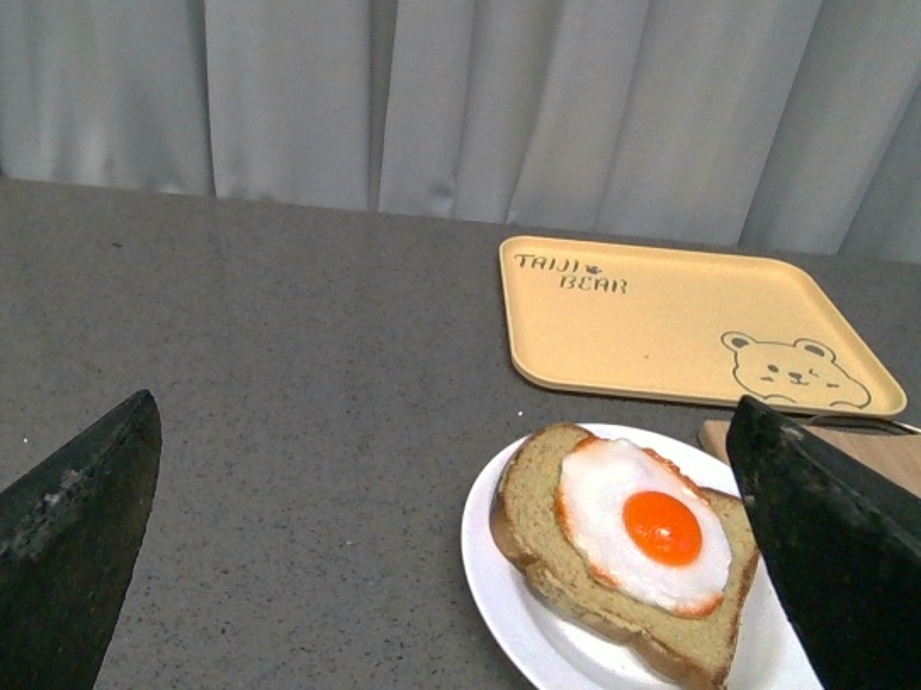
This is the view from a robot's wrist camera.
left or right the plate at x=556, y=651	right
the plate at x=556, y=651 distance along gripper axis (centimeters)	11.9
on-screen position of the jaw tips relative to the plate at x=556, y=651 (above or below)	above
